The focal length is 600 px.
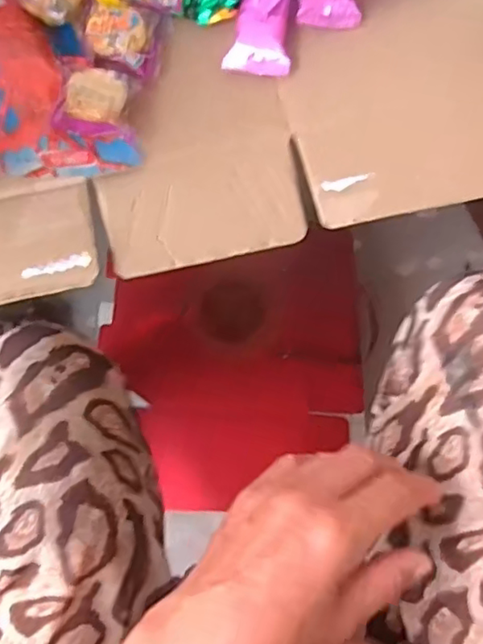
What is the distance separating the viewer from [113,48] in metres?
0.407

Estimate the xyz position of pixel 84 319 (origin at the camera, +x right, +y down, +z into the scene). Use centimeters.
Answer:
(-23.1, -0.5, 87.1)

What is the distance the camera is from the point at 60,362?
0.364 m

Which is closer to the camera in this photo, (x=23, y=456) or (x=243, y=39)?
(x=23, y=456)

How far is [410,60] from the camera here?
16.66 inches

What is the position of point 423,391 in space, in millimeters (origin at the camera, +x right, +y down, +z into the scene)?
(111, 42, 369)

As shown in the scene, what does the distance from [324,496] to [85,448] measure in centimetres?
14.6

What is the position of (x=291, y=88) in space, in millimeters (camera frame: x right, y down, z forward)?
(35, -166, 419)

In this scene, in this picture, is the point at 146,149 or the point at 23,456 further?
the point at 146,149

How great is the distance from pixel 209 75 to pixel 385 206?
15.6cm

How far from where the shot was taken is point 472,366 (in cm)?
34.8

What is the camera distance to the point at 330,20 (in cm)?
42.4

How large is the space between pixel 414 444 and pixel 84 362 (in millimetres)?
211

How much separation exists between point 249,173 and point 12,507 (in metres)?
0.258

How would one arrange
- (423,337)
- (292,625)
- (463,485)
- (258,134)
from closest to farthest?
(292,625) → (463,485) → (423,337) → (258,134)

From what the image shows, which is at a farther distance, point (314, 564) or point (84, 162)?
point (84, 162)

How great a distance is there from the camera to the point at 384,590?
289 mm

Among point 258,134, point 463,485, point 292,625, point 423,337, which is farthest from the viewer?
point 258,134

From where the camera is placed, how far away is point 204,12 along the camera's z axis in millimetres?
424

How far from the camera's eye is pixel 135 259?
0.410m

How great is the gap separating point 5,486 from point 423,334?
0.265 meters

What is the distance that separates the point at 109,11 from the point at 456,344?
322 millimetres

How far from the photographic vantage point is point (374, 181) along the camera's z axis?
0.403 m
